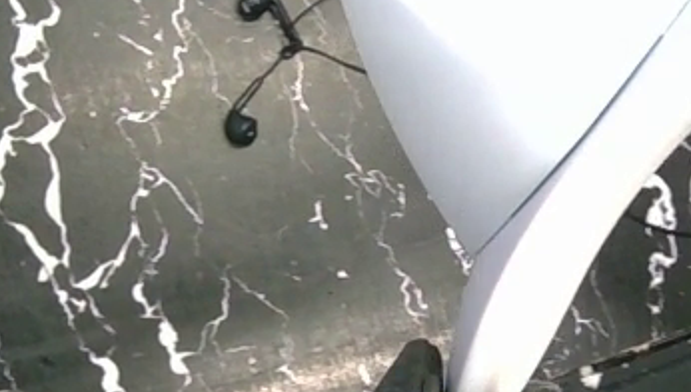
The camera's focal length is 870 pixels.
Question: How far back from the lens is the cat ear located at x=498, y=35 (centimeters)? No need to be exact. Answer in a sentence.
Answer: The estimated depth of the cat ear located at x=498, y=35 from the camera is 11 cm.

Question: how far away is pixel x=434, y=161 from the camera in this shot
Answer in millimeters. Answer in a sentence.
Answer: Looking through the camera, pixel x=434, y=161 is about 118 mm away.

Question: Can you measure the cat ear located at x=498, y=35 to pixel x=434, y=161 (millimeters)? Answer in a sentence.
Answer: The estimated distance from pixel x=434, y=161 to the cat ear located at x=498, y=35 is 20 mm.

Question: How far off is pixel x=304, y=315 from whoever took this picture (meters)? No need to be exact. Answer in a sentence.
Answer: The estimated depth of pixel x=304, y=315 from the camera is 0.48 m.

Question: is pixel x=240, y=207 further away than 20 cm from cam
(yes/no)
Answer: yes

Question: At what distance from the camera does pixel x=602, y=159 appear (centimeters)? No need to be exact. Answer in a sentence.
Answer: The distance from the camera to pixel x=602, y=159 is 10 cm.

